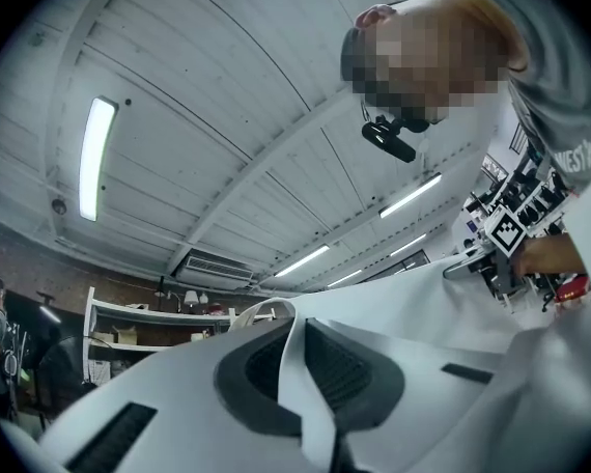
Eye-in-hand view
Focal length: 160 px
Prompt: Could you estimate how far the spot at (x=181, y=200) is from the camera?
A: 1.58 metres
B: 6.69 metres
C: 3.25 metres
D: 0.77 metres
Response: A

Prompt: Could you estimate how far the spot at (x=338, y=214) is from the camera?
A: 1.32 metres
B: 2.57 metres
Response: B

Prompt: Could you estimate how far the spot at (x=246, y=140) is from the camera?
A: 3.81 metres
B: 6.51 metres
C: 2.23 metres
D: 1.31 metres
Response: D

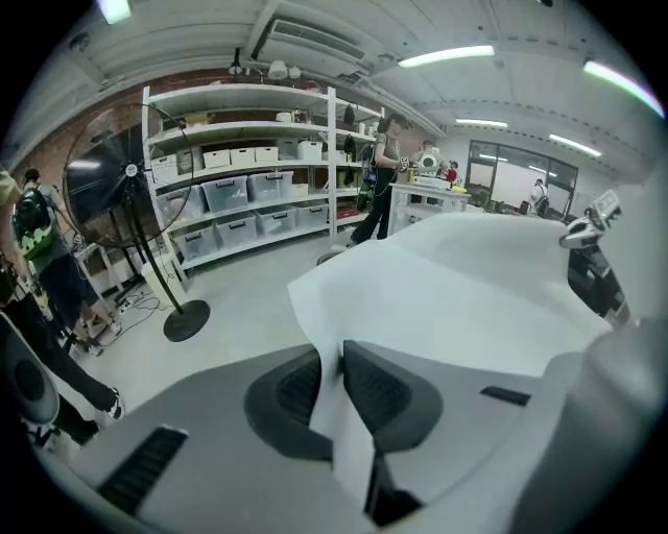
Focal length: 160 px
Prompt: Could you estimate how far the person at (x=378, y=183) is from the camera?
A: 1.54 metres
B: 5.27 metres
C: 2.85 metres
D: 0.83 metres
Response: A

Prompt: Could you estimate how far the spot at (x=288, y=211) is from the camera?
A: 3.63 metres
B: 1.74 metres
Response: B

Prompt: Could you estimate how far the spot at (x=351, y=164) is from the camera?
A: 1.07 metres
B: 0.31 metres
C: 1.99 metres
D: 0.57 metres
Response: C

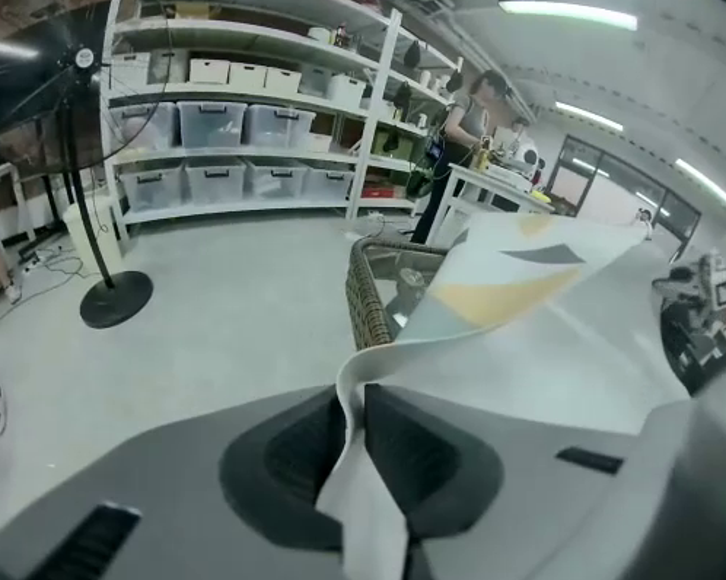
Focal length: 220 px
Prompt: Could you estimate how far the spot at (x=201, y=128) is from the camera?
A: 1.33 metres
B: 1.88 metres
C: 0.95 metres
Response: C

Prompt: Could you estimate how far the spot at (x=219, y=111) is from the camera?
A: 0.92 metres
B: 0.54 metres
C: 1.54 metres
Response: A

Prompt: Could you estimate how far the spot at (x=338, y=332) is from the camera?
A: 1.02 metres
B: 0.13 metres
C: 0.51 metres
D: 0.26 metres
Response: A

